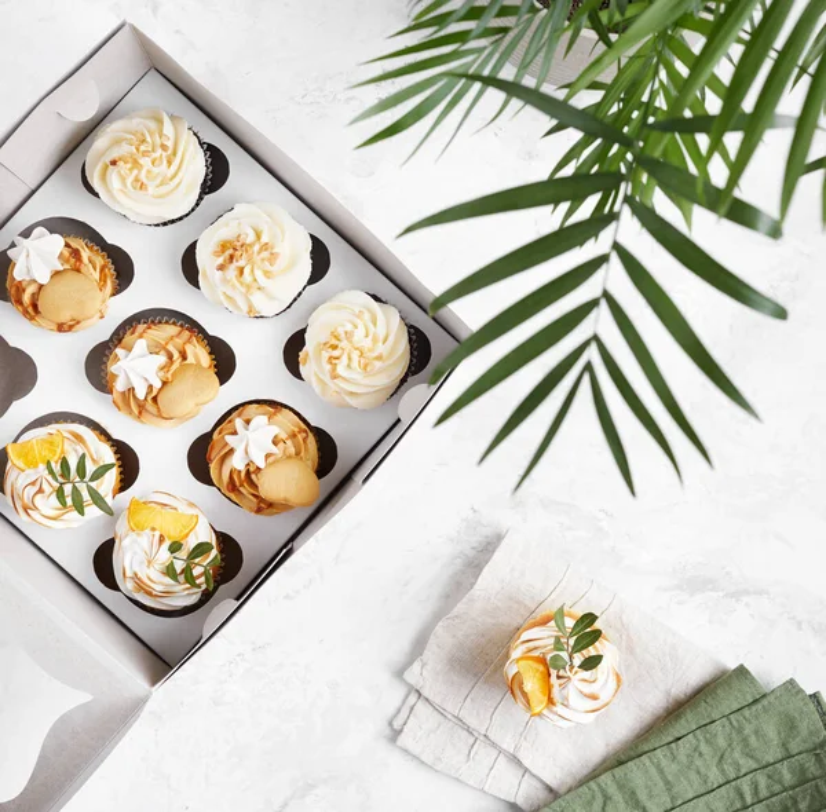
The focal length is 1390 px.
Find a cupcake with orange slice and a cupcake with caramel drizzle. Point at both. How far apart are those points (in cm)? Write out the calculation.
Cupcake with orange slice: pixel (165, 553), depth ≈ 80.6 cm
Cupcake with caramel drizzle: pixel (563, 668), depth ≈ 81.8 cm
Gap across the image ≈ 24.1 cm
Depth gap = 81.8 - 80.6 = 1.2 cm
Total distance = √(gap across the image² + depth gap²) = √(24.1² + 1.2²) = 24.1 cm
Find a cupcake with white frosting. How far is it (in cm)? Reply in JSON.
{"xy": [149, 167], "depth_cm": 82.1}
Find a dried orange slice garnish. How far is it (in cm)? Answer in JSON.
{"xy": [160, 520], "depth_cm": 80.9}
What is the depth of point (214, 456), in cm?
83.2
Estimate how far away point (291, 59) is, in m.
0.898
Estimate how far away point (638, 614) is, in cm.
88.2
